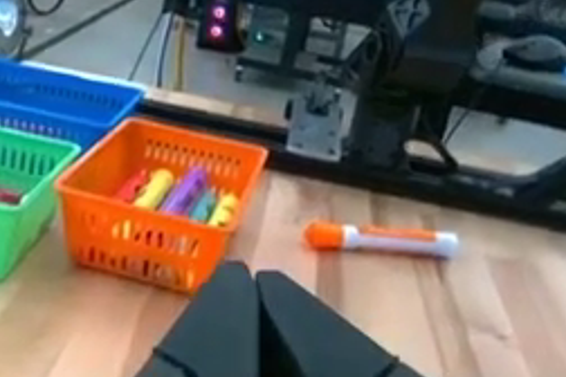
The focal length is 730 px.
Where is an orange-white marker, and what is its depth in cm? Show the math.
Pixel: (326, 234)
Opposite edges: (304, 233), (456, 244)
Size in pixels = sqrt((456 - 304)^2 + (244 - 233)^2) = 152 px
Physical size ≈ 11.8 cm
Distance = focal length * physical size / size in pixels = 730 * 11.8 / 152 = 56.7 cm
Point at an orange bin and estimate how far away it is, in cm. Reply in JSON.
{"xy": [135, 243], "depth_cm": 43.8}
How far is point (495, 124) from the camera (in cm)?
94.9
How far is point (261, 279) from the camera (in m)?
0.101
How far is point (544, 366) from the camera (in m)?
0.442
